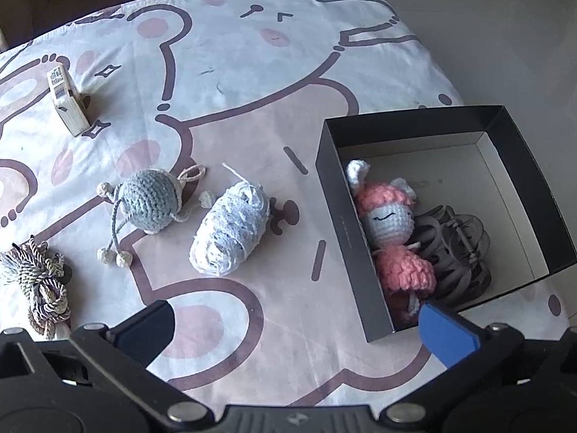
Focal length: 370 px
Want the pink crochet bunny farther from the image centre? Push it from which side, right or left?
left
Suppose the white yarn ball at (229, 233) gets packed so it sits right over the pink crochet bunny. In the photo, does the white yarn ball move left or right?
right
